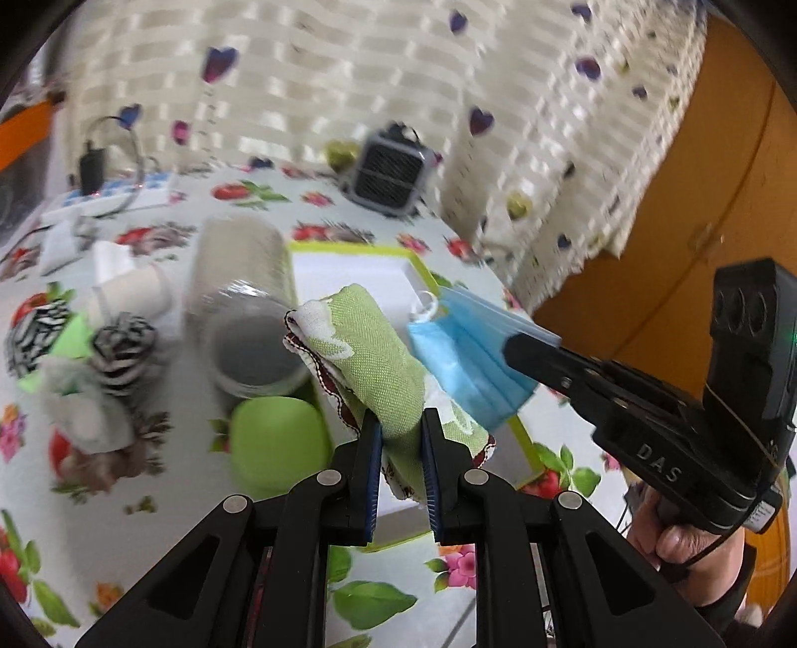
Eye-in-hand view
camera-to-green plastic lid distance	13.5 cm
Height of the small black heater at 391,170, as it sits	13.1 cm
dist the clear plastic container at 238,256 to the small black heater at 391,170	32.0 cm
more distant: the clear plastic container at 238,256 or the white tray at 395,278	The white tray
